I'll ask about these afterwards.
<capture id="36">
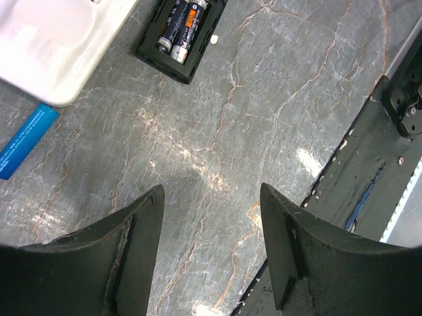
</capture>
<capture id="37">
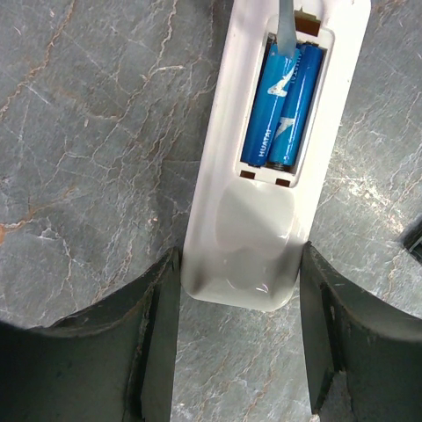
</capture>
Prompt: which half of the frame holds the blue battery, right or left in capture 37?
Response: Right

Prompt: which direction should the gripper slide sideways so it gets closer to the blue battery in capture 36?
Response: Left

